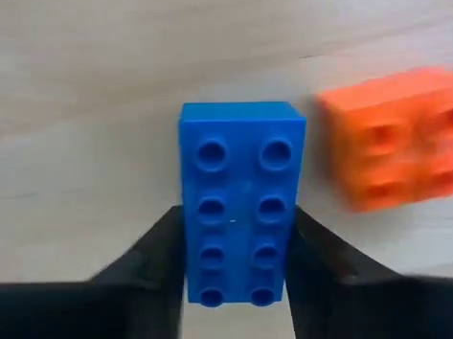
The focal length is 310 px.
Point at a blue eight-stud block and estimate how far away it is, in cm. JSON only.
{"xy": [242, 201], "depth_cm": 8.4}
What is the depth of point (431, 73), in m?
0.087
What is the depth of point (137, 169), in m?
0.111
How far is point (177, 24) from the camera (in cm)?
8.9
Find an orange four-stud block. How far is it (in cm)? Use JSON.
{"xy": [399, 138], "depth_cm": 8.2}
